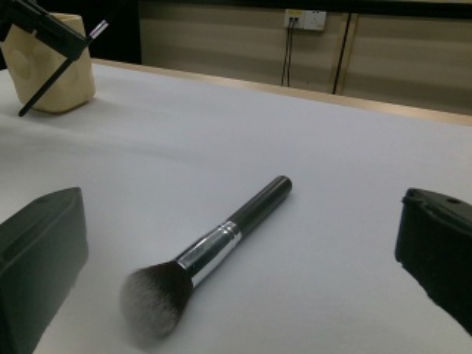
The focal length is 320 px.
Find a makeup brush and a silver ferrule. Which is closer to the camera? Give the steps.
Makeup brush: pixel (158, 286), depth ≈ 16.6 cm
Silver ferrule: pixel (204, 254), depth ≈ 19.6 cm
Compare the depths: 16.6 < 19.6
Closer: makeup brush
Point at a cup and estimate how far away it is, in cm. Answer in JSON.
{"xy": [33, 61], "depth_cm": 37.3}
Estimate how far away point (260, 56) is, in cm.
151.3
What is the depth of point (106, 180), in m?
0.29
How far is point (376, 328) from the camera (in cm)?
17.2
